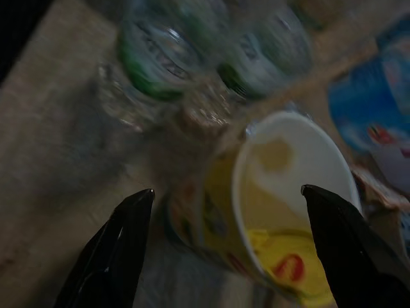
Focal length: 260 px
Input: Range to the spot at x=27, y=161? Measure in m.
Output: 0.15 m.
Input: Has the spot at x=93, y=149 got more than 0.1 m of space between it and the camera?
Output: Yes.
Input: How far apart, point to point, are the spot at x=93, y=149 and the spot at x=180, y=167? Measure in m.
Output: 0.07 m.
